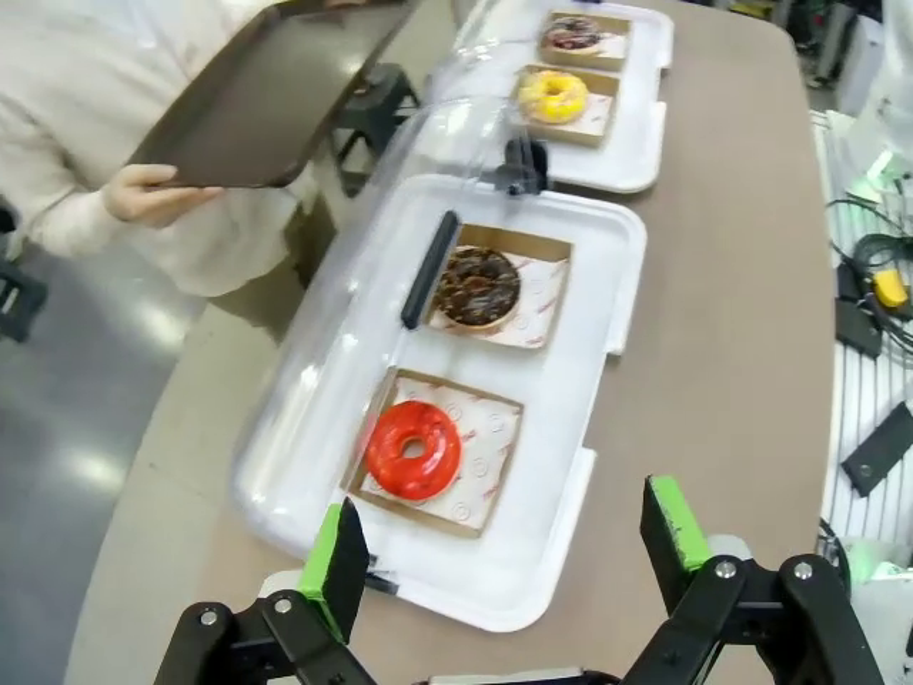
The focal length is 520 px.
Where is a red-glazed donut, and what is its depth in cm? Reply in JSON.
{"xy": [414, 478], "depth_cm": 44.8}
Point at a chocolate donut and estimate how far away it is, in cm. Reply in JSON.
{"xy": [477, 296], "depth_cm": 51.9}
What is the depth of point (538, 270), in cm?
55.3
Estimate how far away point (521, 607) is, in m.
0.401
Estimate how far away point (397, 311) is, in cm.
34.0
